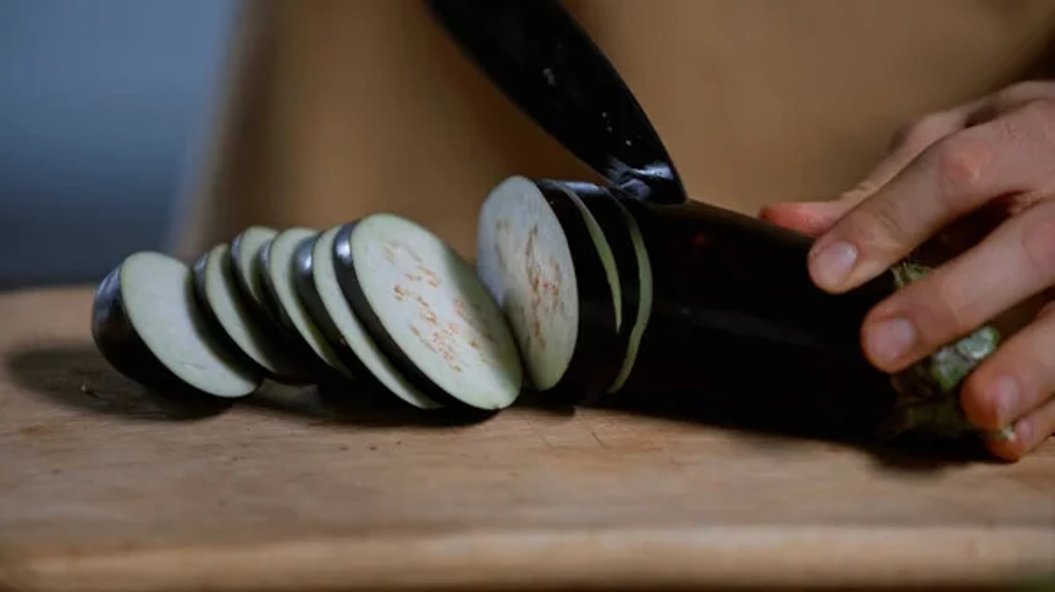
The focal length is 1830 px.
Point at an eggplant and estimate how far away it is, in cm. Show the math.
Position in the image: (779, 331)
Opposite edges: (611, 190), (976, 429)
Size in pixels = √((976 − 611)² + (429 − 190)²) = 436 px
Actual size ≈ 13.5 cm
Distance = focal length × actual size / size in pixels = 1830 × 13.5 / 436 = 56.7 cm
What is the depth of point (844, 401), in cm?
55.9
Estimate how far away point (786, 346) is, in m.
0.563
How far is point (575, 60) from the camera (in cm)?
57.8
